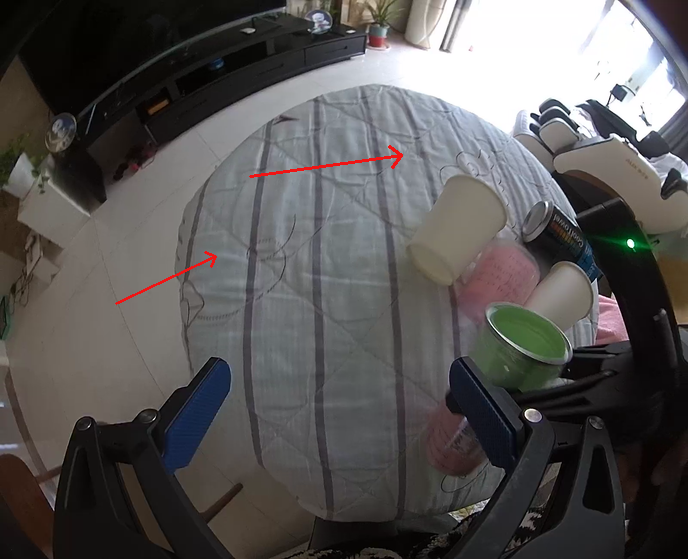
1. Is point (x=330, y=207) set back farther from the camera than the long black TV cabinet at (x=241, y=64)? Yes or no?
no
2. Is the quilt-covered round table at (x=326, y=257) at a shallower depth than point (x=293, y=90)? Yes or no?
yes
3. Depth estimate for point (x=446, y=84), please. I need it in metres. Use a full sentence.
Point (x=446, y=84) appears at a camera distance of 1.446 m.
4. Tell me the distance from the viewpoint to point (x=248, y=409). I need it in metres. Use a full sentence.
The estimated depth of point (x=248, y=409) from the camera is 0.201 m.
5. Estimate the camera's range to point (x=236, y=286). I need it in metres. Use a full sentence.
Point (x=236, y=286) appears at a camera distance of 0.229 m.
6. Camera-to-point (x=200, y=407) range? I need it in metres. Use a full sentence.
The z-distance from the camera to point (x=200, y=407) is 0.079 m.
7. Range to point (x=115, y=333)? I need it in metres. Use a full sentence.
Point (x=115, y=333) sits 0.861 m from the camera.
